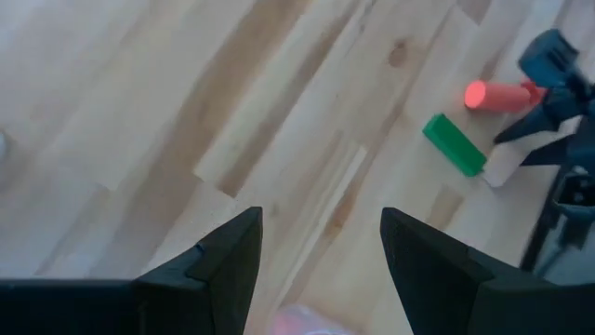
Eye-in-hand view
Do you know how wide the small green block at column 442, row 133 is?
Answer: Approximately 2.9 centimeters.
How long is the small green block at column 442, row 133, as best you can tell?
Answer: Approximately 8.0 centimeters.
